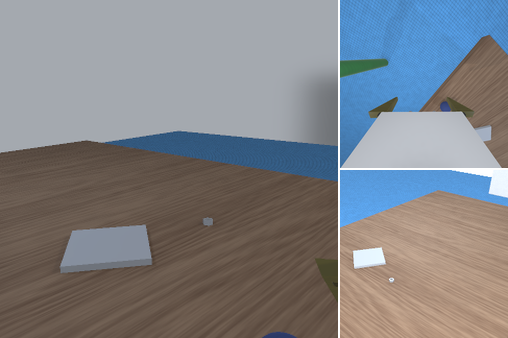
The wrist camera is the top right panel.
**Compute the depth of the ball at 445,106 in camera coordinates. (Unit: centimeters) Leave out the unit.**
22.6

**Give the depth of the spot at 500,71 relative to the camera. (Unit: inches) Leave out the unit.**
8.5

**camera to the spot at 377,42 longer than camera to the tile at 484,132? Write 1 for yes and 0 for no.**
1

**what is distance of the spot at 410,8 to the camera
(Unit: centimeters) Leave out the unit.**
65.2

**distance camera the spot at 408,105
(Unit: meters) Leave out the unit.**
1.070

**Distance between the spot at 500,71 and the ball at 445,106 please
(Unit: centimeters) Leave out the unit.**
20.7

